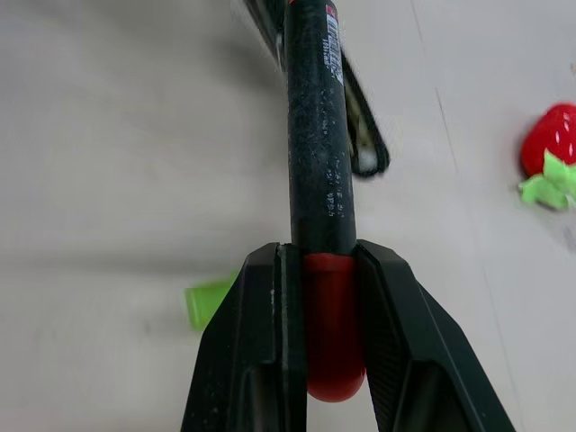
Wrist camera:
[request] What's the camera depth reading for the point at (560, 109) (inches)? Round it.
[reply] 14 in.
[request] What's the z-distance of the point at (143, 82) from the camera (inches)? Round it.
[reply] 8 in.
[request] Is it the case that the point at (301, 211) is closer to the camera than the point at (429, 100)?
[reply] Yes.
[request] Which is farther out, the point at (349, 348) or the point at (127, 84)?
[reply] The point at (127, 84).
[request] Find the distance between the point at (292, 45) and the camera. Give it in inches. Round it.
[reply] 4 in.
